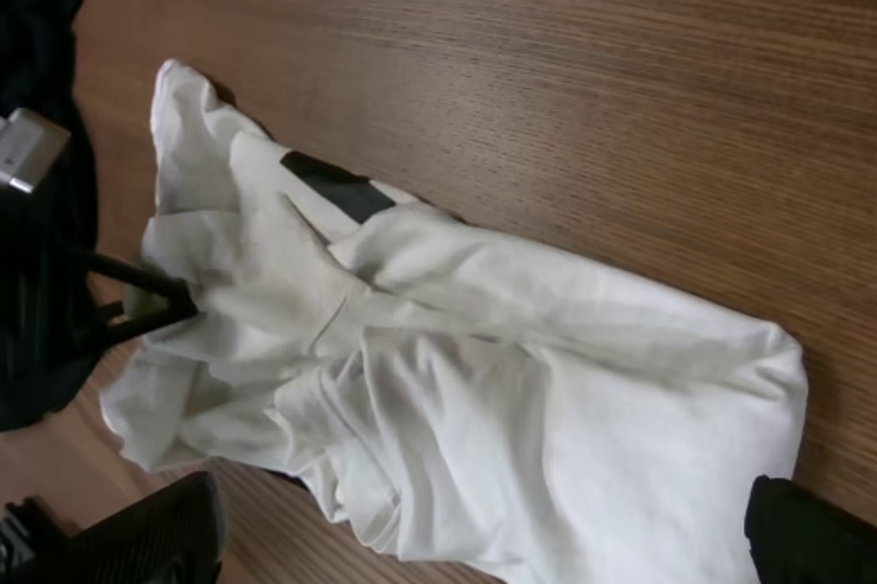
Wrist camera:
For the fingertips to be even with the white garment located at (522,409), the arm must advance 12 cm.
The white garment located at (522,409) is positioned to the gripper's right.
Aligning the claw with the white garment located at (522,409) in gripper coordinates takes 1 cm right and 7 cm down.
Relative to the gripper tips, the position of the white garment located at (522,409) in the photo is higher.
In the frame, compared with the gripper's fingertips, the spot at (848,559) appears lower.
